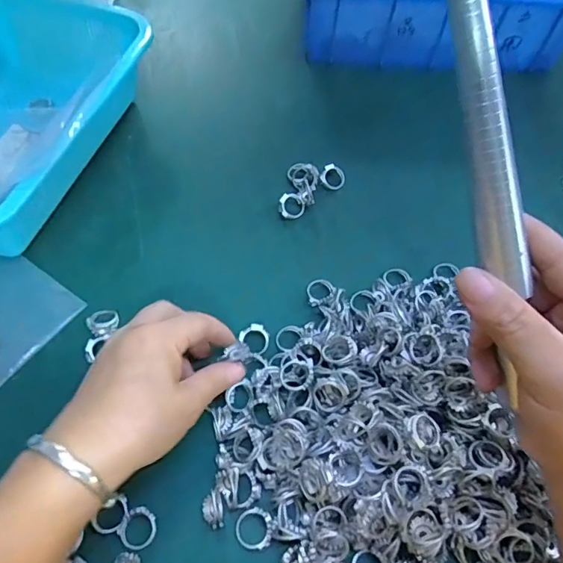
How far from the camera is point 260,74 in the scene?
516mm

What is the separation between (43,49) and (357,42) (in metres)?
0.31

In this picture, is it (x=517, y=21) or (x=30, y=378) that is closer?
(x=30, y=378)

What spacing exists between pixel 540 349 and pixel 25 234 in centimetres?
36.9

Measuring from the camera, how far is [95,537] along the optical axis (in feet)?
0.91

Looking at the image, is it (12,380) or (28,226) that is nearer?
(12,380)

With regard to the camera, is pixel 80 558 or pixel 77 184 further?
pixel 77 184

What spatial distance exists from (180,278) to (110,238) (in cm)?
6.9

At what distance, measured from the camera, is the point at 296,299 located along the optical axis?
0.37 m

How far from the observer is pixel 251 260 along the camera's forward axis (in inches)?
15.41

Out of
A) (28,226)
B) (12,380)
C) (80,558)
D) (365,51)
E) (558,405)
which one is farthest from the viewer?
(365,51)

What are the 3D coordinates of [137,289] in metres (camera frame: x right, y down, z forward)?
(-0.112, 0.006, 0.369)

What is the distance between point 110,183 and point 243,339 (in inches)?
7.64

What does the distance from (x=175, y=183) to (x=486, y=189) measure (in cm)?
29.6

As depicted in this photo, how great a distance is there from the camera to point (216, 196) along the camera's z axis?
0.42m

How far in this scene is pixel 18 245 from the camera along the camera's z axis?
376mm

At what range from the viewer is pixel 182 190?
42.8 centimetres

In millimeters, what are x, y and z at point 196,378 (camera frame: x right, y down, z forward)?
(-51, 58, 283)

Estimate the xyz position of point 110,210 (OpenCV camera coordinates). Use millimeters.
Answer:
(-145, -61, 406)

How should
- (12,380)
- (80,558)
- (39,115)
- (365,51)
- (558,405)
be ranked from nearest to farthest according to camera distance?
(558,405) < (80,558) < (12,380) < (39,115) < (365,51)

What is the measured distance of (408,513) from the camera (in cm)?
26.2

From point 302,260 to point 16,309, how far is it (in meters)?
0.22

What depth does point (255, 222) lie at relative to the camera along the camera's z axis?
409 mm
